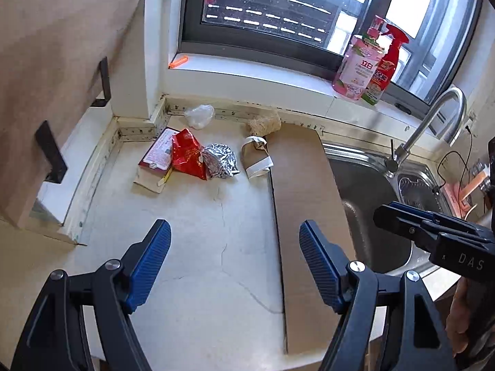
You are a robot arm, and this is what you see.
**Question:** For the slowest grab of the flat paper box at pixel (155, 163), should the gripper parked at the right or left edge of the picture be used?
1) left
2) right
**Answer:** 2

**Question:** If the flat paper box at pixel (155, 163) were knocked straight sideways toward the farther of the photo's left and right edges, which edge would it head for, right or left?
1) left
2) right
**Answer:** 2

